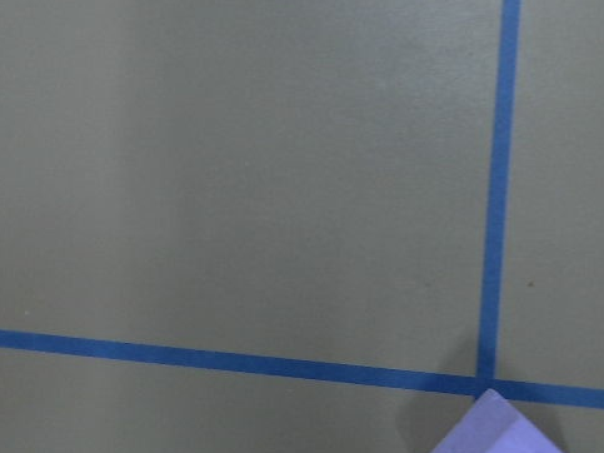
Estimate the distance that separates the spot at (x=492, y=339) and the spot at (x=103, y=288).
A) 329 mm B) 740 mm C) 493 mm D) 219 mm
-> D) 219 mm
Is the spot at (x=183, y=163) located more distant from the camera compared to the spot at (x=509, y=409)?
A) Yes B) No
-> A) Yes
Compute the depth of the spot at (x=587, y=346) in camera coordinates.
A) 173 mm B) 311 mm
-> B) 311 mm
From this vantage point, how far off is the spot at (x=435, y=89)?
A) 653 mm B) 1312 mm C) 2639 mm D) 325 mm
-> D) 325 mm
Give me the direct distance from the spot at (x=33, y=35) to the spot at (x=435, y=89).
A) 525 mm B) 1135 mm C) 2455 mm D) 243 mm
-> D) 243 mm
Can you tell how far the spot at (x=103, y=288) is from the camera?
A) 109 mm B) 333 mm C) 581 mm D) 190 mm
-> B) 333 mm
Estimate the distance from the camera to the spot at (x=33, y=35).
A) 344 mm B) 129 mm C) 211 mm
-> A) 344 mm
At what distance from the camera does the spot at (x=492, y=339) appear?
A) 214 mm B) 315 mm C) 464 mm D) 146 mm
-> B) 315 mm
